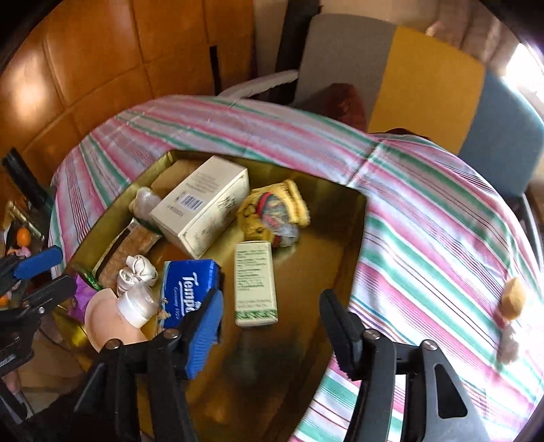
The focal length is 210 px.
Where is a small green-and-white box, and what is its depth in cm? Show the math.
Position in the image: (255, 307)
Edge pixels: (235, 284), (274, 282)
Size in pixels = √((274 - 235)² + (284 - 282)²) = 39 px
True size ≈ 3.1 cm
Distance = focal length · true size / size in pixels = 210 · 3.1 / 39 = 16.7 cm
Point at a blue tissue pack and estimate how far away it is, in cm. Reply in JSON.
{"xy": [187, 281], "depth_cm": 16.7}
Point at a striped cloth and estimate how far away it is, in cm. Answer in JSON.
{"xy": [441, 251], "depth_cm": 22.0}
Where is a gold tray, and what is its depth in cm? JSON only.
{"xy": [255, 387], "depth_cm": 14.8}
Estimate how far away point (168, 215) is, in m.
0.178
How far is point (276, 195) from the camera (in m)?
0.192
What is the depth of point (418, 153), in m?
0.293
